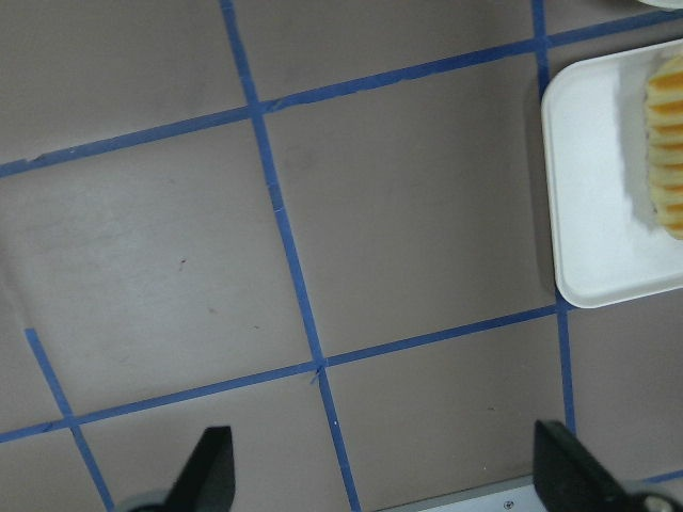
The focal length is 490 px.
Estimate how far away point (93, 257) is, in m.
0.430
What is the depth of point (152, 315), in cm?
45.0
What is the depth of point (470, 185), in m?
0.434
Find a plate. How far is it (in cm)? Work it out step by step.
Location: (615, 256)
Edge pixels: (612, 54), (612, 303)
Size in pixels = 303 - 54 = 249 px
Actual size ≈ 22.7 cm
Distance = focal length · actual size / size in pixels = 490 · 22.7 / 249 = 44.7 cm
